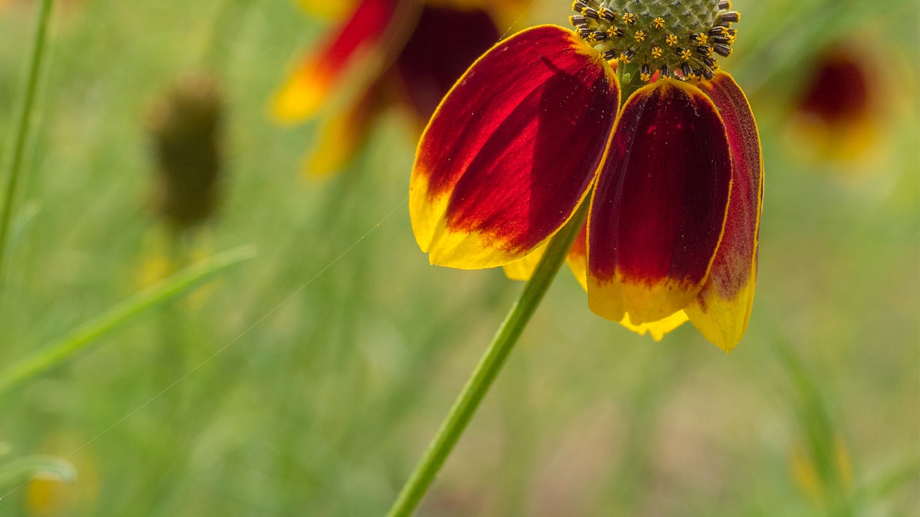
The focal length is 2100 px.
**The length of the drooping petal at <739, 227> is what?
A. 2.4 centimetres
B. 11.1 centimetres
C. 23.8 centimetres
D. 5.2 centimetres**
A. 2.4 centimetres

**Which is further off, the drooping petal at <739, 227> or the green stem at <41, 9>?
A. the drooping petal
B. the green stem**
B. the green stem

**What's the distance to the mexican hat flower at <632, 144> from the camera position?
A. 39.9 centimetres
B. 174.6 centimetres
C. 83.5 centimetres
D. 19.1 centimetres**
D. 19.1 centimetres

